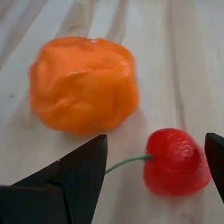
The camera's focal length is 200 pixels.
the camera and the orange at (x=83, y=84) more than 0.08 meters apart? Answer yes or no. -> yes
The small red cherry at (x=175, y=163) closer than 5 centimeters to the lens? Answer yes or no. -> no
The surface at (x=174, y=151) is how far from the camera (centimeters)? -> about 10.8 centimeters
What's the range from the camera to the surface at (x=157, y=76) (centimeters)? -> about 18.4 centimeters
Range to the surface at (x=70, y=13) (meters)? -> about 0.291 meters
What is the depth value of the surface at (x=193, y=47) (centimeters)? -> about 19.8 centimeters
